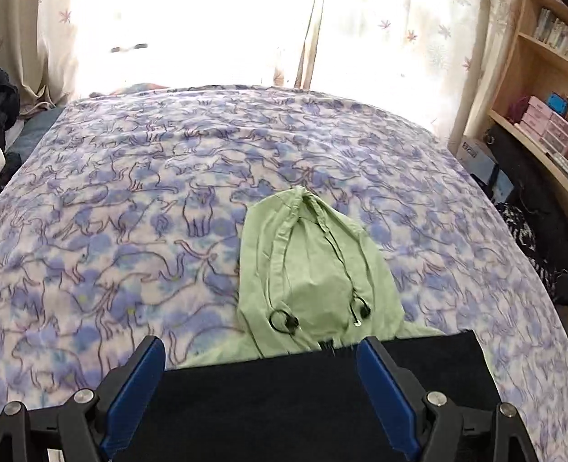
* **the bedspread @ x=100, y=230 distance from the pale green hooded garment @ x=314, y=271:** 36.5 cm
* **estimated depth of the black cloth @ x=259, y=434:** 24.6 cm
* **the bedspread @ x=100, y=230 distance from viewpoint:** 40.9 cm
